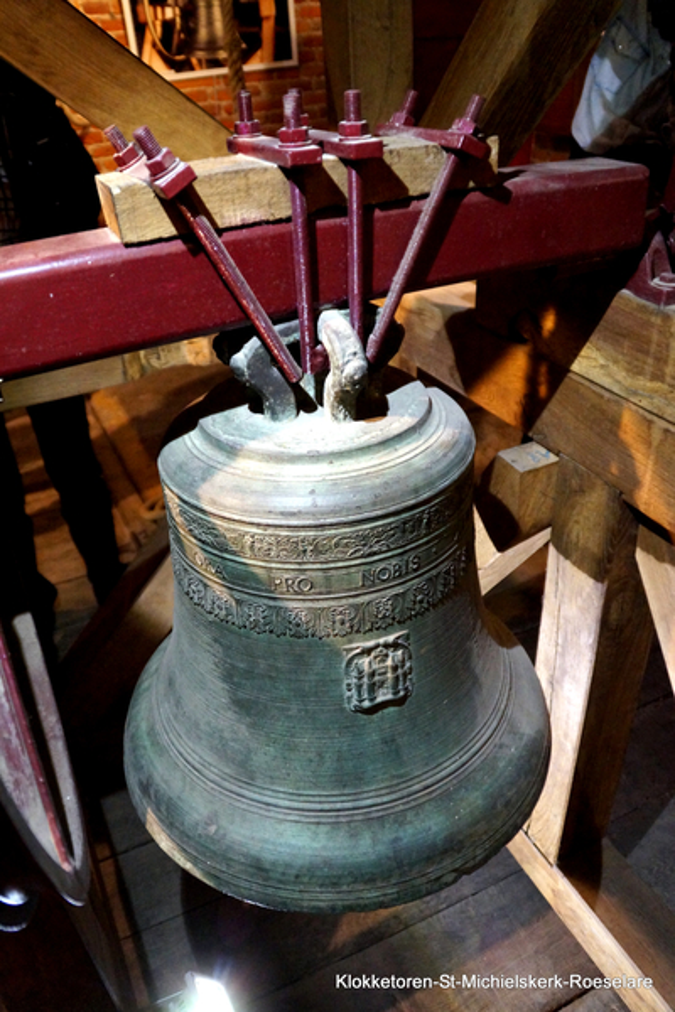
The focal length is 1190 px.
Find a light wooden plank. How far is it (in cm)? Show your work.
Location: (586, 653)
Edges: (556, 859), (596, 478)
Size in pixels = sqrt((596 - 556)**2 + (859 - 478)**2) = 383 px
Physical size ~ 54.6 cm
Depth = focal length * physical size / size in pixels = 1190 * 54.6 / 383 = 169.6 cm
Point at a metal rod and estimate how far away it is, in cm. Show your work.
Location: (417, 240)
Edges: (370, 361), (478, 98)
Size in pixels = sqrt((478 - 370)**2 + (361 - 98)**2) = 284 px
Physical size ~ 26.5 cm
Depth = focal length * physical size / size in pixels = 1190 * 26.5 / 284 = 111.0 cm
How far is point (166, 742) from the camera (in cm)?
128.7
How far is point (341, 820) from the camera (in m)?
1.184
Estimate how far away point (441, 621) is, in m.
1.205
